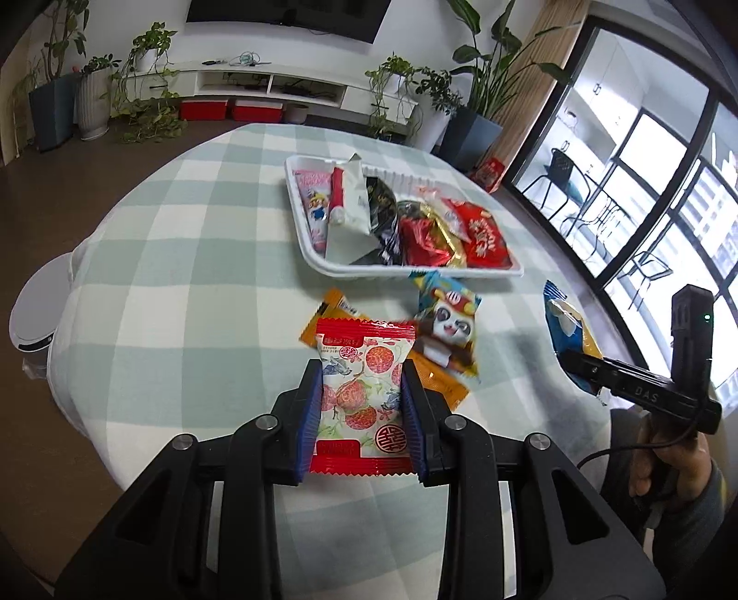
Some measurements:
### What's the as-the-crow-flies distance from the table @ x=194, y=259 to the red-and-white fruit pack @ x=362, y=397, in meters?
0.210 meters.

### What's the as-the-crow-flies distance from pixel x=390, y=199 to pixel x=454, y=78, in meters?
2.509 meters.

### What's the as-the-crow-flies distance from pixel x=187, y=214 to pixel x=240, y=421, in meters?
0.225 meters.

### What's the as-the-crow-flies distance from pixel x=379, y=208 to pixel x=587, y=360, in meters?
0.265 meters.

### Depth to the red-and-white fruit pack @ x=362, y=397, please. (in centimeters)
10.7 centimeters.

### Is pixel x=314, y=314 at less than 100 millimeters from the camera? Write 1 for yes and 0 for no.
0

